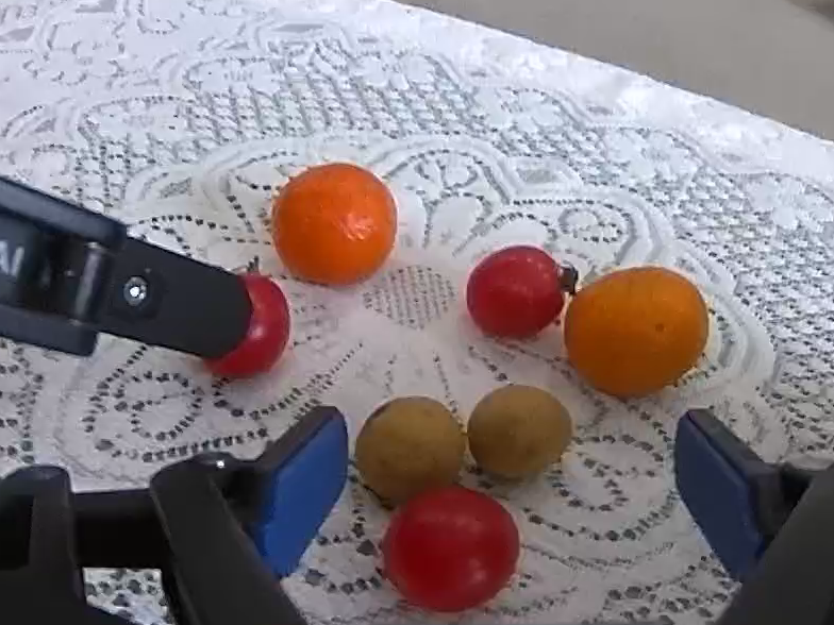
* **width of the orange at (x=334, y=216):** 4.2 centimeters
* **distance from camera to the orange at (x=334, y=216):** 25.9 centimeters
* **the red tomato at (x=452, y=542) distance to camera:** 17.0 centimeters
